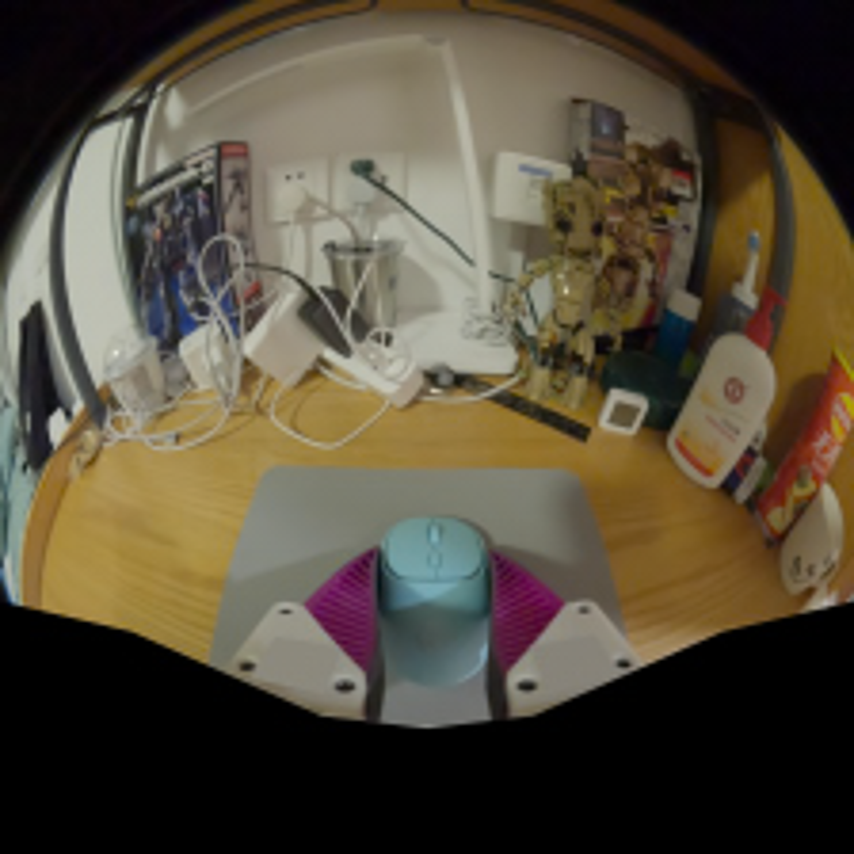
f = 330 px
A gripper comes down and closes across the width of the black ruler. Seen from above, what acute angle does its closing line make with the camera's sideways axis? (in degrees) around 56°
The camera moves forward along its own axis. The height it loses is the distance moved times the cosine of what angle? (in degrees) around 48°
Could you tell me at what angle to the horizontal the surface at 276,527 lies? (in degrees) around 1°
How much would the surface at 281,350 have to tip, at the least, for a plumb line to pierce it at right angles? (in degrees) around 89°
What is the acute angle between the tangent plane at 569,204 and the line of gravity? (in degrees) around 2°
